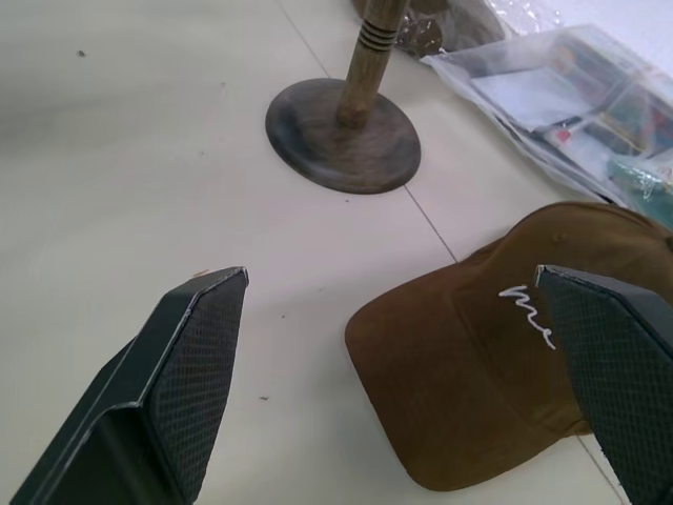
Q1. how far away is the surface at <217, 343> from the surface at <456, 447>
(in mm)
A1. 196 mm

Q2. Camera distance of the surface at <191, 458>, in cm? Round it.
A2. 7 cm

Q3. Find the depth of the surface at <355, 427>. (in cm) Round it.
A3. 25 cm

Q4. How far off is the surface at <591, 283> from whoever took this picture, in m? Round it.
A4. 0.08 m

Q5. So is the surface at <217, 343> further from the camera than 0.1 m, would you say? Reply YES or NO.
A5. NO

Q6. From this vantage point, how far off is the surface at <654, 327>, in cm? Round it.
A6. 7 cm

